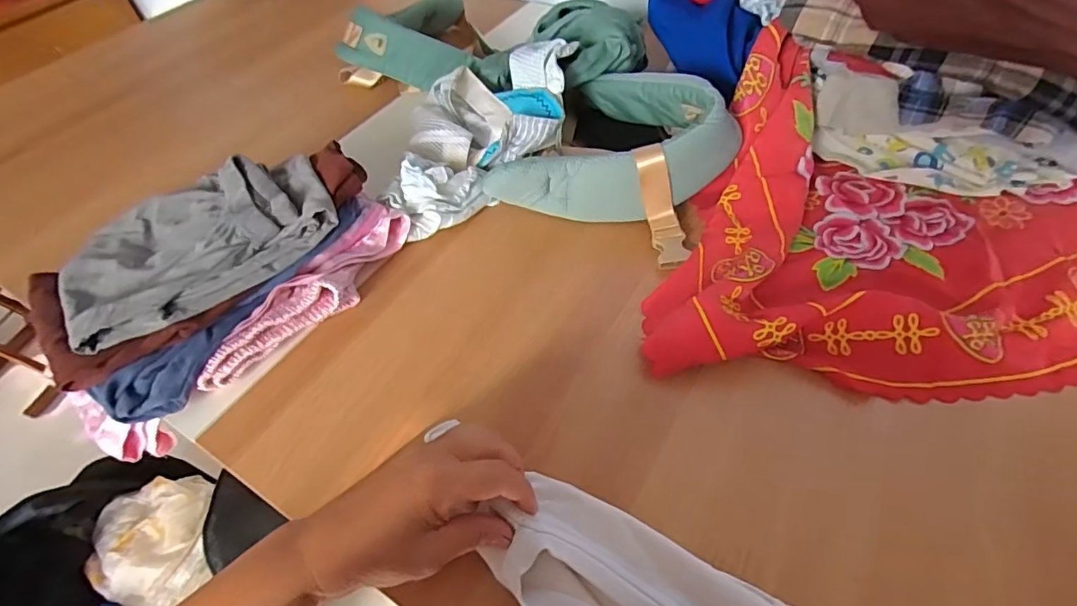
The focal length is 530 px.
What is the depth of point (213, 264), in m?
0.470
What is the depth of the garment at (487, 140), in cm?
57.6
